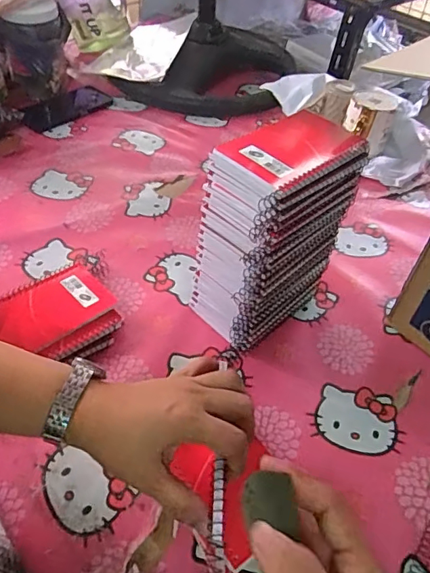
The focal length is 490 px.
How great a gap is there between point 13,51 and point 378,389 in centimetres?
83.8

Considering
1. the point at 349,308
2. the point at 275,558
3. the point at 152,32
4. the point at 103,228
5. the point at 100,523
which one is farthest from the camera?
the point at 152,32

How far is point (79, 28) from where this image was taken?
0.959 meters

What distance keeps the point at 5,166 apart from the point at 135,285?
1.024ft

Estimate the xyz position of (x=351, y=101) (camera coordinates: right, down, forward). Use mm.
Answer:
(225, -306, 769)

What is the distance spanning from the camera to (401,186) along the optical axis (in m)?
0.773

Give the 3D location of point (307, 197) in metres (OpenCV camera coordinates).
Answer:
(0.080, -0.078, 0.413)

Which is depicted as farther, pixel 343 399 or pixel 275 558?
pixel 343 399

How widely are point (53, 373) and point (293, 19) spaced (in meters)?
1.504

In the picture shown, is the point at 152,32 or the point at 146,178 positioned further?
the point at 152,32

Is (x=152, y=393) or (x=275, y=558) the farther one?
(x=152, y=393)

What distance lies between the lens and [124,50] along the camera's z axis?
0.990m

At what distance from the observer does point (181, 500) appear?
1.125ft

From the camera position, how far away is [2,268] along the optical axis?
600mm

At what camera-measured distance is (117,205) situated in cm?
69.4

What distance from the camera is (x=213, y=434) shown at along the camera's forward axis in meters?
0.351

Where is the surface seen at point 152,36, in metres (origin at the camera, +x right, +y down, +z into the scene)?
(-0.144, -0.579, 1.070)

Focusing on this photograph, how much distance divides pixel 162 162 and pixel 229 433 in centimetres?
54.2

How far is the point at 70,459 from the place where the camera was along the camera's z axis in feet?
1.497

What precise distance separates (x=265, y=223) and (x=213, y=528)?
22.2 centimetres

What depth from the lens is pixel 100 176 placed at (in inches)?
28.57

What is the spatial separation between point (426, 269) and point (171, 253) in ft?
1.024

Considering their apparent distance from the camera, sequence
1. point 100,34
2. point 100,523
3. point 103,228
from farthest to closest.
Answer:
1. point 100,34
2. point 103,228
3. point 100,523
